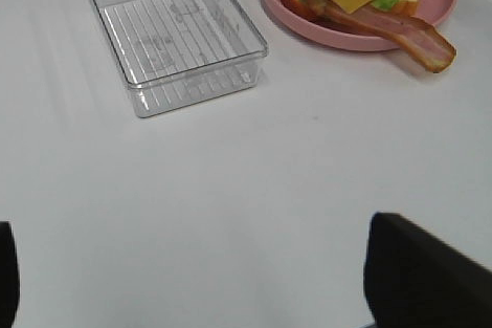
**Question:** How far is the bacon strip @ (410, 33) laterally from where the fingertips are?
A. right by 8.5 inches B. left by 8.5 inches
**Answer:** A

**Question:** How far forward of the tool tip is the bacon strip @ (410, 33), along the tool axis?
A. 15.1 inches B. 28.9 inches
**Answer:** A

